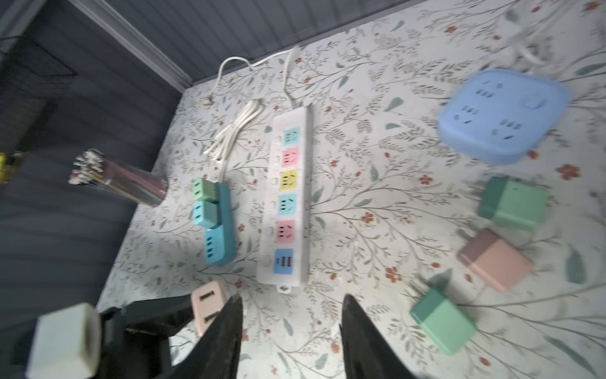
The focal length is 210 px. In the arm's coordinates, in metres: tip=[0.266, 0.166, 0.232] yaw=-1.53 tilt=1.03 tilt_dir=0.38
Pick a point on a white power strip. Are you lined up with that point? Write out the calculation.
White power strip: at (282, 265)
Going straight down, the gripper lands at: (375, 300)
Error right in the picture: about -0.121 m
Error up in the picture: about 0.046 m
Picture right, in the arm's axes = (cos(yaw), sin(yaw)) = (cos(-1.53), sin(-1.53)) = (0.041, -0.999)
Picture up, in the arm's axes = (-sin(yaw), cos(yaw)) = (0.999, 0.041)
Move = error right * picture right + error up * picture up = -0.121 * (0.041, -0.999) + 0.046 * (0.999, 0.041) = (0.041, 0.123) m
New position = tip + move = (0.266, 0.166) + (0.041, 0.123) = (0.307, 0.289) m
Length of the move = sqrt(0.041^2 + 0.123^2) = 0.130 m
Lined up (within 0.02 m)? 0.130 >= 0.02, so no
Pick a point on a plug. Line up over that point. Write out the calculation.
Plug: at (493, 259)
Going straight down, the gripper lands at: (375, 300)
Error right in the picture: about 0.123 m
Error up in the picture: about 0.033 m
Picture right, in the arm's axes = (cos(yaw), sin(yaw)) = (cos(-1.53), sin(-1.53)) = (0.041, -0.999)
Picture up, in the arm's axes = (-sin(yaw), cos(yaw)) = (0.999, 0.041)
Move = error right * picture right + error up * picture up = 0.123 * (0.041, -0.999) + 0.033 * (0.999, 0.041) = (0.038, -0.122) m
New position = tip + move = (0.266, 0.166) + (0.038, -0.122) = (0.304, 0.044) m
Length of the move = sqrt(0.038^2 + (-0.122)^2) = 0.128 m
Lined up to begin with (within 0.02 m)? 0.128 >= 0.02, so no
